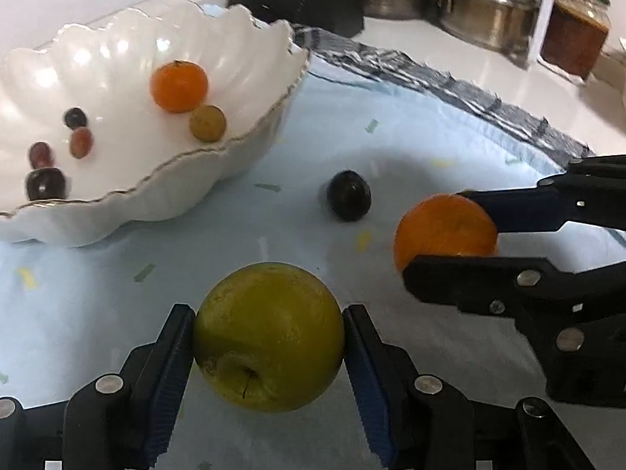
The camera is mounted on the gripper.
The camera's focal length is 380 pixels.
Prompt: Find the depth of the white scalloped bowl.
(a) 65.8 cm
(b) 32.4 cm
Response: b

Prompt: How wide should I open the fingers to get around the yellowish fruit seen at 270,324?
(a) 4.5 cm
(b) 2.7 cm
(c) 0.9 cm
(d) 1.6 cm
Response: a

